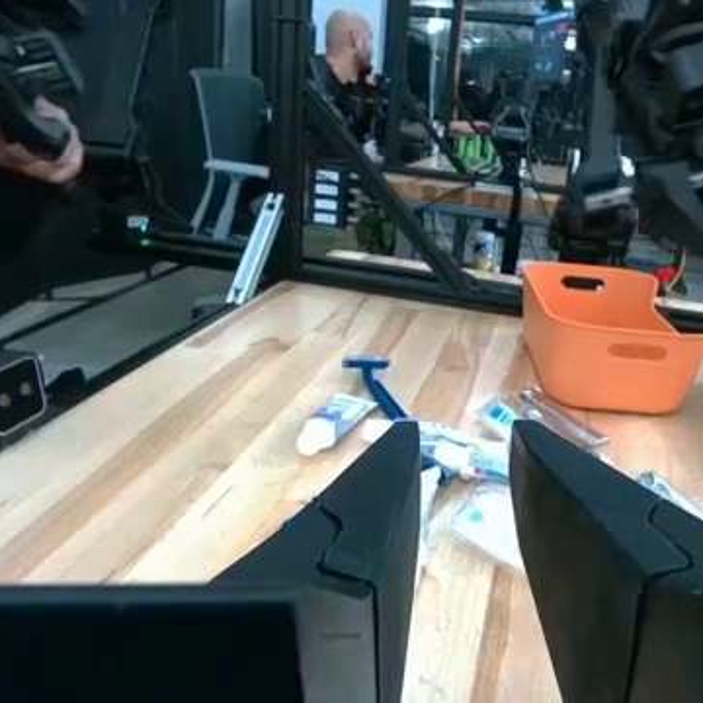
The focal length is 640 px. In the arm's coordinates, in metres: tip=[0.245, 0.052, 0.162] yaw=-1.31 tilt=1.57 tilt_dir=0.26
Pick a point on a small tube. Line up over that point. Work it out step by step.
Small tube: pixel (348, 409)
Where the gripper would land: below the image
Gap right in the image ≈ -0.052 m
Gap up in the image ≈ 0.333 m
Image right, in the arm's axes = (cos(yaw), sin(yaw)) = (cos(-1.31), sin(-1.31)) = (0.258, -0.966)
Image up, in the arm's axes = (-sin(yaw), cos(yaw)) = (0.966, 0.258)
Move = gap right · image right + gap up · image up = -0.052 · (0.258, -0.966) + 0.333 · (0.966, 0.258) = (0.308, 0.136) m
New position = tip + move = (0.245, 0.052) + (0.308, 0.136) = (0.553, 0.188) m
Distance to move = √(0.308² + 0.136²) = 0.337 m
Lined up before the move (within 0.02 m)? 0.337 ≥ 0.02, so no
